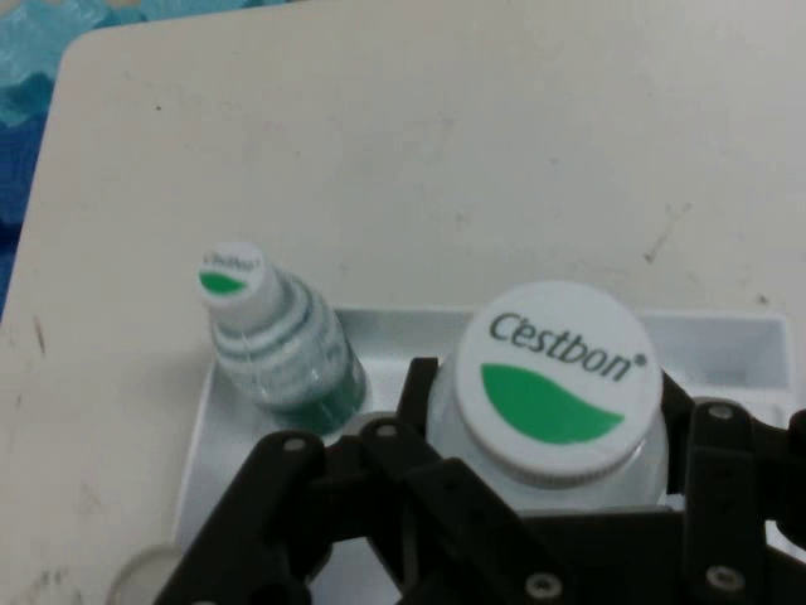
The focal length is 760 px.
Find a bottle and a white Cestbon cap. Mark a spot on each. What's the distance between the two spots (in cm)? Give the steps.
Bottle: at (278, 343), depth ≈ 33.6 cm
White Cestbon cap: at (557, 382), depth ≈ 14.5 cm
Gap across the image ≈ 8.4 cm
Depth gap = 33.6 - 14.5 = 19.1 cm
Total distance = sqrt(gap across the image^2 + depth gap^2) = sqrt(8.4^2 + 19.1^2) = 20.9 cm
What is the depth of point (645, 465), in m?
0.15
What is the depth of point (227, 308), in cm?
30.5
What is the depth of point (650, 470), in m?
0.15
